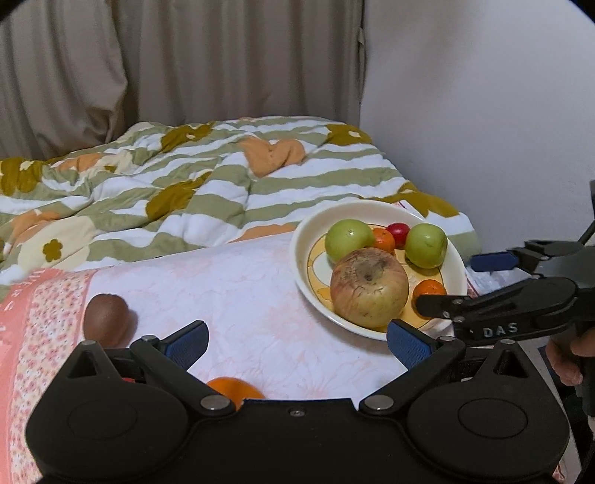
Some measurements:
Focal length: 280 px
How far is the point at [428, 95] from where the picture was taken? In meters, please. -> 0.764 meters
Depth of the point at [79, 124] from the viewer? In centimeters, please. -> 87.0 centimeters
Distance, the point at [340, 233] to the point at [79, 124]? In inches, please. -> 53.0 inches
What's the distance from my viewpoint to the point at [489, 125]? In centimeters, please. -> 57.4 centimeters
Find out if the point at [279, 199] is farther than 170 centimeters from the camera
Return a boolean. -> False
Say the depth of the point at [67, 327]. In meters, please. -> 0.236 meters
